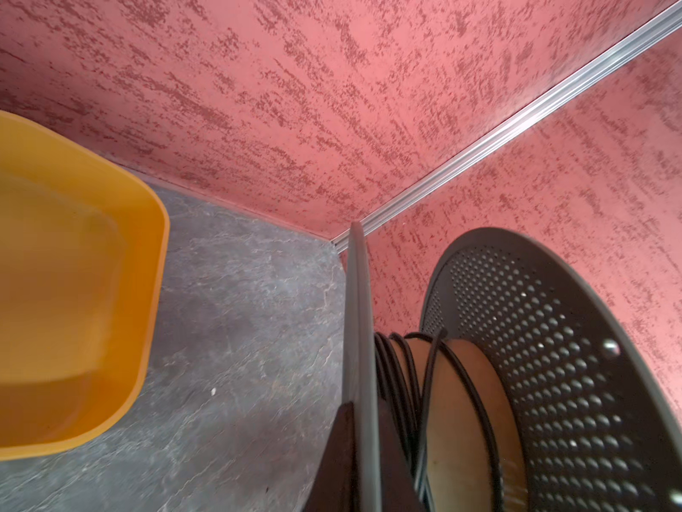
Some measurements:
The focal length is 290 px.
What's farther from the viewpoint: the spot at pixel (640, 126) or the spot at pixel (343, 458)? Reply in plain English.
Of the two, the spot at pixel (640, 126) and the spot at pixel (343, 458), the farther is the spot at pixel (640, 126).
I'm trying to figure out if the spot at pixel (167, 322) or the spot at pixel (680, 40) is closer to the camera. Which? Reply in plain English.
Of the spot at pixel (167, 322) and the spot at pixel (680, 40), the shallower in depth is the spot at pixel (167, 322).
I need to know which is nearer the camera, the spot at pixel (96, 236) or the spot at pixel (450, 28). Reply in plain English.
Looking at the spot at pixel (96, 236) and the spot at pixel (450, 28), the camera sits closer to the spot at pixel (96, 236).
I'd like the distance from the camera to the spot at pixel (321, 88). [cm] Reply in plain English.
The camera sees the spot at pixel (321, 88) at a depth of 41.4 cm.
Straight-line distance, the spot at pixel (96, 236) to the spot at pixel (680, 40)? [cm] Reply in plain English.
As the crow flies, the spot at pixel (96, 236) to the spot at pixel (680, 40) is 106.7 cm.
